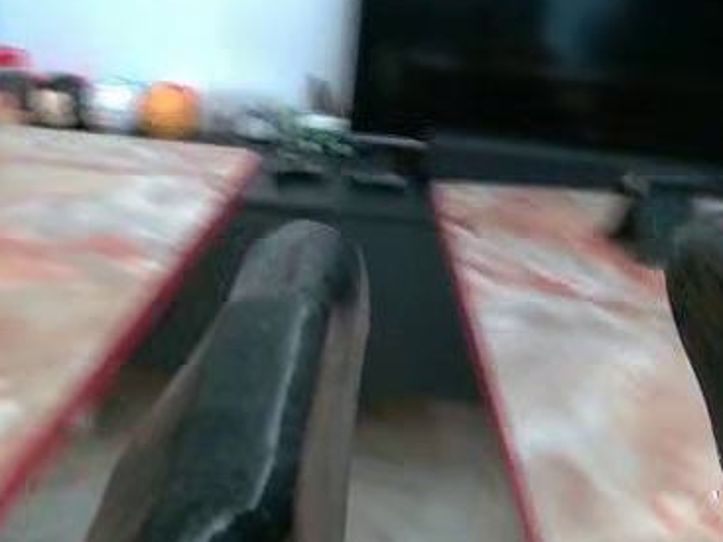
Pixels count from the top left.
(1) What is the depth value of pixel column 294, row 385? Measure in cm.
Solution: 6.5
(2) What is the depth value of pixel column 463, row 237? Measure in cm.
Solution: 70.8
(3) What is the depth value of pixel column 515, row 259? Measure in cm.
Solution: 65.8
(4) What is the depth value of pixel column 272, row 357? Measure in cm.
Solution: 6.8
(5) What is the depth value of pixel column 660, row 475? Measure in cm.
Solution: 38.3
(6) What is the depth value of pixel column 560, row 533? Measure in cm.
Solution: 34.3
